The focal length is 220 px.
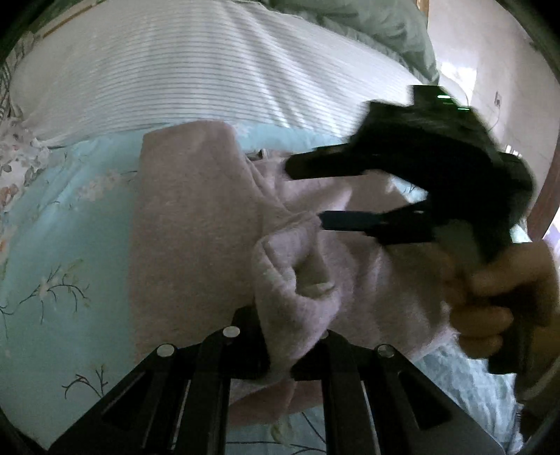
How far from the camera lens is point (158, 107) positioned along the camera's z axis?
31.1 cm

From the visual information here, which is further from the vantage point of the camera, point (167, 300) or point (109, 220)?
point (109, 220)

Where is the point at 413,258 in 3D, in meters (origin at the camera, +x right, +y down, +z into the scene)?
(0.121, 0.019, 0.162)

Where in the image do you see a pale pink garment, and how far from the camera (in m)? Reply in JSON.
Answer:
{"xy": [196, 228], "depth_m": 0.149}

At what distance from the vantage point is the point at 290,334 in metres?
0.08

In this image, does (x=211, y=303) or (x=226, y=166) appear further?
(x=226, y=166)

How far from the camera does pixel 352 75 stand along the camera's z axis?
0.33 m

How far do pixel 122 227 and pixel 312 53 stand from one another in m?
0.41

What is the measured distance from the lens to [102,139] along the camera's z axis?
27.8cm

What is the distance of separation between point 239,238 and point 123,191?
173 mm

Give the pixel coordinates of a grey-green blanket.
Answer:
(378, 25)

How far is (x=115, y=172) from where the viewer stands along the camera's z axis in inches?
8.96

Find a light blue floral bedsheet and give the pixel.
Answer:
[70, 217]

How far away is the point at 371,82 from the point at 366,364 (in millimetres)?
498

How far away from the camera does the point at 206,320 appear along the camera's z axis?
4.61 inches

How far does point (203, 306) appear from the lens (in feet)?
0.40

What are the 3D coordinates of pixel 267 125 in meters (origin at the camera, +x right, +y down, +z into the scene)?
(-0.015, -0.213, 0.375)

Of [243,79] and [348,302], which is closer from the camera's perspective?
[348,302]

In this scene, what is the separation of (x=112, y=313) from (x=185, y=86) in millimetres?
381

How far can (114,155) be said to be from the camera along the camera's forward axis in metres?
0.25
